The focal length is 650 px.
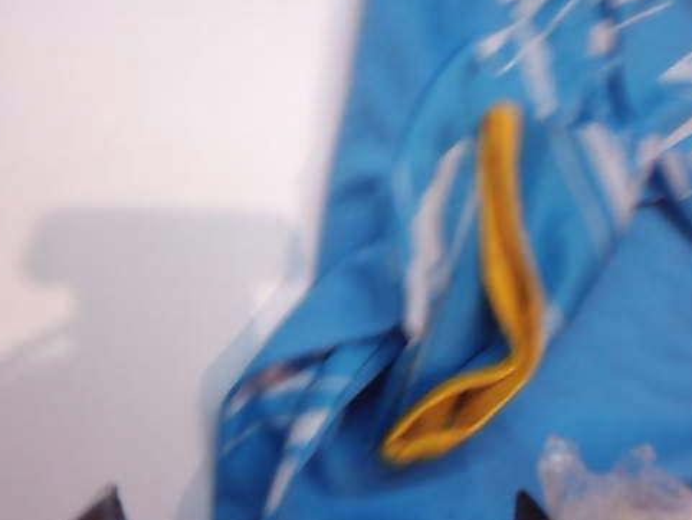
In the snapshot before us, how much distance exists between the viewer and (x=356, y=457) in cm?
24.2

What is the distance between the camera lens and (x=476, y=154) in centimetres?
27.1

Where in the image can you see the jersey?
(599,270)

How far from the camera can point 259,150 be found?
25.0cm

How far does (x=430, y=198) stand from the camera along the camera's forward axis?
0.854ft

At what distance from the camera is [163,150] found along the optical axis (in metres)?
0.236

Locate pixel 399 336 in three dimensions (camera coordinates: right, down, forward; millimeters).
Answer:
(20, 28, 242)

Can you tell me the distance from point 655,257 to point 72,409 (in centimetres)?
26.5

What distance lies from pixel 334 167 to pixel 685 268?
7.45 inches

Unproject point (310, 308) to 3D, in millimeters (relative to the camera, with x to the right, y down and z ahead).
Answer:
(-13, 18, 239)

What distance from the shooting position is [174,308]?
0.230m

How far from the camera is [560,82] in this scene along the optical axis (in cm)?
30.2

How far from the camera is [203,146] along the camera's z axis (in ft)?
0.793

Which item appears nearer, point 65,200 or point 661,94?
point 65,200

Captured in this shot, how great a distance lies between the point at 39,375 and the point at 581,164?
22.8 cm

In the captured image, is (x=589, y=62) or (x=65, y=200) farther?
(x=589, y=62)

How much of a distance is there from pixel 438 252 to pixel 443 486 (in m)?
0.091

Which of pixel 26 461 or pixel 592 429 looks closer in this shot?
pixel 26 461
